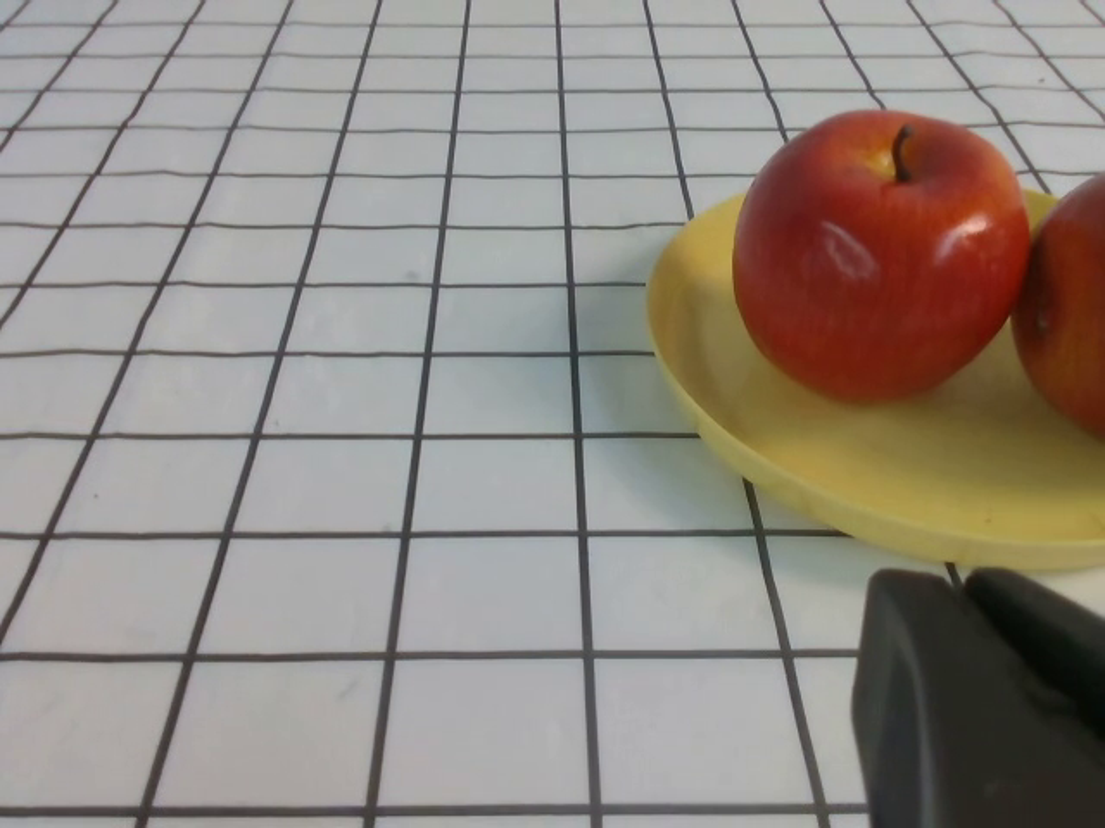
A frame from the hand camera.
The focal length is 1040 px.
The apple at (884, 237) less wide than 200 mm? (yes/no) yes
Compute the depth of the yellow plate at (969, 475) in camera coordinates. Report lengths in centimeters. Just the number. 29.4
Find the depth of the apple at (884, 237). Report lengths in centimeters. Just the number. 26.6
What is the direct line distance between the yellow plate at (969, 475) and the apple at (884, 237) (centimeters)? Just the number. 7.5
